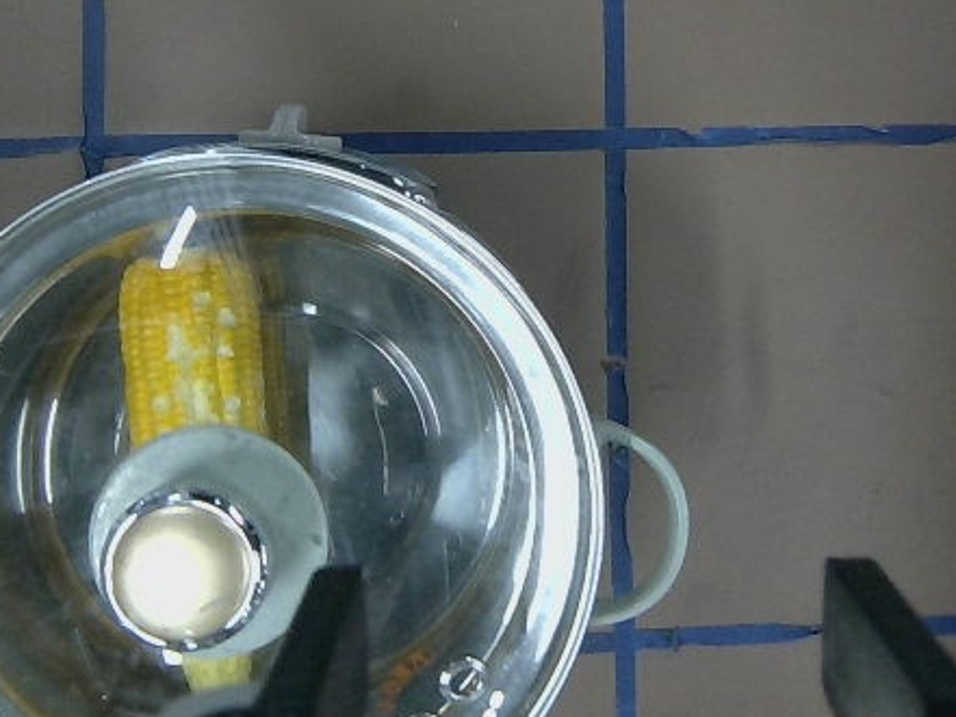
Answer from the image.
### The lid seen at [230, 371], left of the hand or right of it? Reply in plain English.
Left, as far as I can tell.

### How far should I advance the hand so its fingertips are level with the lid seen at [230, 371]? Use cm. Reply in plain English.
21.9 centimetres forward.

